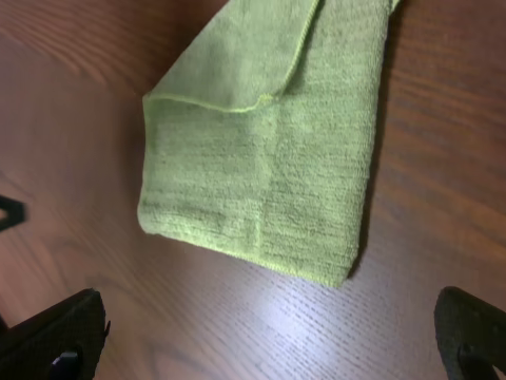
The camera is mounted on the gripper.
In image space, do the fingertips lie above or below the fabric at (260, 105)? below
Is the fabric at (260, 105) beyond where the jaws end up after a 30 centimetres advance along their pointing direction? no
